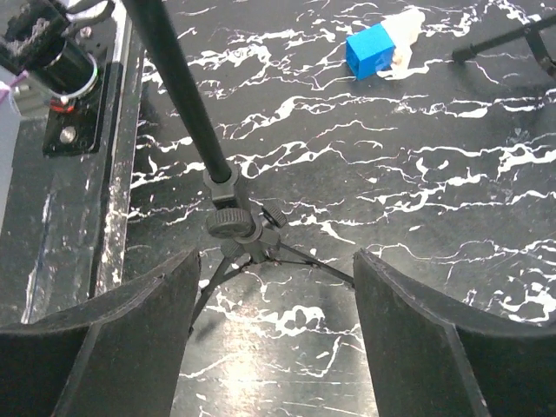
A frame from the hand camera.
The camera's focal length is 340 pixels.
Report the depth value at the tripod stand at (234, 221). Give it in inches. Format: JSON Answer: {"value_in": 7.1}
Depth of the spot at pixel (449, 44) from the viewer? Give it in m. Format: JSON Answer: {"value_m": 0.361}
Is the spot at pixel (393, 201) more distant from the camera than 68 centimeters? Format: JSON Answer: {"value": false}
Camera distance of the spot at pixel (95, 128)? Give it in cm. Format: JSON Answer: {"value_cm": 39.8}
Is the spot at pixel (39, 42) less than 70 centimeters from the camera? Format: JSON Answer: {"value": true}
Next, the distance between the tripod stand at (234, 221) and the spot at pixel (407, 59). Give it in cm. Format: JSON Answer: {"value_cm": 27.1}
